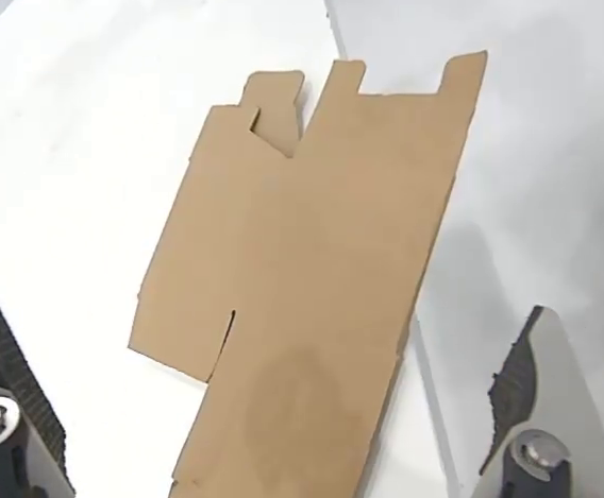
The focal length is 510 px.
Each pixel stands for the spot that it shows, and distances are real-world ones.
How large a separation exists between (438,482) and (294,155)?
0.16m

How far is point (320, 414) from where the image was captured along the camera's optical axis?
0.664ft

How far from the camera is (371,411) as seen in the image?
0.19m

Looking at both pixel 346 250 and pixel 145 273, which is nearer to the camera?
pixel 346 250

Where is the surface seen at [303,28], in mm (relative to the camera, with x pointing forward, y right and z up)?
(319, 1, 134)

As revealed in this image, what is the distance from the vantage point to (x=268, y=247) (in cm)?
24.6

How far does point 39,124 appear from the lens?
50.2 centimetres

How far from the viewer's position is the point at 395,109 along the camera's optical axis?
0.24 metres

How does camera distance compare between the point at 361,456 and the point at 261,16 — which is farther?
the point at 261,16

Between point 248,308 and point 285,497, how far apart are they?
3.42 inches

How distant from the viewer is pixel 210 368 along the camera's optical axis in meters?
0.24

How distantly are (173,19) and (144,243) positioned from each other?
0.21m

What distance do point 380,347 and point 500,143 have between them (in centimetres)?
88.4

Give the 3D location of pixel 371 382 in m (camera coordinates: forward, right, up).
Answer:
(0.197, 0.027, -0.052)

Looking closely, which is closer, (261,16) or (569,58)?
(261,16)

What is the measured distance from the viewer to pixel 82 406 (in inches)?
11.52

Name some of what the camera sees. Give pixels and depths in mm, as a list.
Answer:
- carton (298, 291): 229 mm

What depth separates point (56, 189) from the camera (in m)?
0.42
